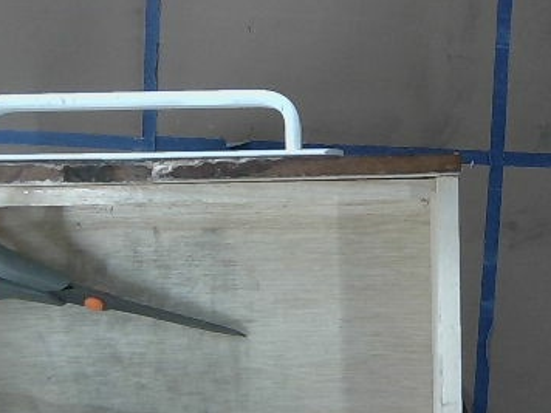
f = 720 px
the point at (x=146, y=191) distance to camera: 0.353 meters
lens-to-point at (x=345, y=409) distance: 0.382 meters
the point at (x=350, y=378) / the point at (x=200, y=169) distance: 0.142 meters
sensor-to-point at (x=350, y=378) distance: 0.381 meters
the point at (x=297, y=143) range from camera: 0.349 meters
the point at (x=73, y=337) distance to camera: 0.400 meters
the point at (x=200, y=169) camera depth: 0.322 meters
